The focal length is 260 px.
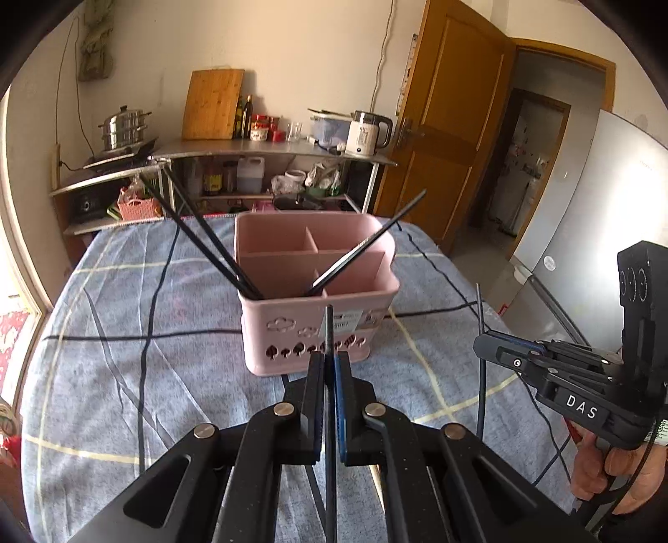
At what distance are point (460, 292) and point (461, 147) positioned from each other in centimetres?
140.9

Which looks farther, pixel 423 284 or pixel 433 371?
pixel 423 284

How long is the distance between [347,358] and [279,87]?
161.0cm

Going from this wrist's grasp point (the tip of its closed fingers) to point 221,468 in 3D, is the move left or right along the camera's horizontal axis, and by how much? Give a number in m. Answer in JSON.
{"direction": "left", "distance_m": 0.033}

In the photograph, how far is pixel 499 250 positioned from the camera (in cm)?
259.8

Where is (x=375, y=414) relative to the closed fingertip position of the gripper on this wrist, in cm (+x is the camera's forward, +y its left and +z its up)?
(-5.3, -1.5, -0.6)

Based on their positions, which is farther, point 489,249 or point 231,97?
point 489,249

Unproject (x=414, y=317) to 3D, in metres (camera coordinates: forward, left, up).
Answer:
(0.369, -0.125, -0.038)

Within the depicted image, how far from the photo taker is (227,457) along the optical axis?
0.203ft

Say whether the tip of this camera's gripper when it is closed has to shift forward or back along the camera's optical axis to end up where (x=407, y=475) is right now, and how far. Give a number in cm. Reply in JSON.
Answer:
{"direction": "back", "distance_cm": 7.9}

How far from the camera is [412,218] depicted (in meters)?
1.62

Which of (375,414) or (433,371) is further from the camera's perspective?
(433,371)

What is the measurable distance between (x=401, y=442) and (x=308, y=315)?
16.3 cm

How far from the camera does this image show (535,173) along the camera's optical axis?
260.0cm

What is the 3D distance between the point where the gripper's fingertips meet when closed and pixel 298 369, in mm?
154

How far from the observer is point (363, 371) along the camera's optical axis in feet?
0.94

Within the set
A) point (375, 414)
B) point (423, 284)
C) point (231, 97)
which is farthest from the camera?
point (231, 97)

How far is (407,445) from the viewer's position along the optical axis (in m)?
0.06

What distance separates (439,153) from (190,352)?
1629 mm

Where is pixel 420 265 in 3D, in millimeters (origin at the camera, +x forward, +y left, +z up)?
(485, -176, 52)

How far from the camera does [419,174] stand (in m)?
1.39

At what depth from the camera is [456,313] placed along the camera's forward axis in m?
0.40

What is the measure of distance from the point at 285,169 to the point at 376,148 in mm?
617

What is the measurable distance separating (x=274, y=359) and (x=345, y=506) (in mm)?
164

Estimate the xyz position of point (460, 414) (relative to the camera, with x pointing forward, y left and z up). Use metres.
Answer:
(0.254, -0.156, -0.147)

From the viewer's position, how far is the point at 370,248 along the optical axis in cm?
27.5

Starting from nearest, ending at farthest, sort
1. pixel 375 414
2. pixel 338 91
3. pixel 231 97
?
1. pixel 375 414
2. pixel 231 97
3. pixel 338 91
